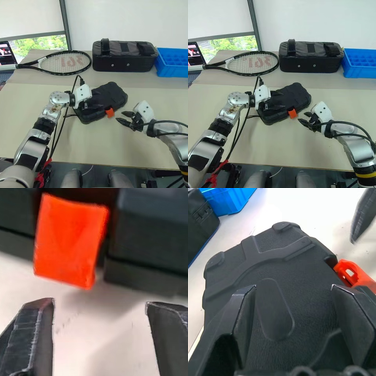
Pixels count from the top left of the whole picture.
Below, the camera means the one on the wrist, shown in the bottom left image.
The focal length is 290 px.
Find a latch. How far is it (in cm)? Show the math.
Pixel: (71, 239)
Endpoints: (59, 281), (76, 202)
Apparent span = √((76 - 59)² + (281 - 202)²) = 81 px
True span ≈ 3.3 cm
Depth = focal length · true span / apparent span = 290 · 3.3 / 81 = 11.8 cm
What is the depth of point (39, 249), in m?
0.122
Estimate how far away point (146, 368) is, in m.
0.133
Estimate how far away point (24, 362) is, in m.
0.064
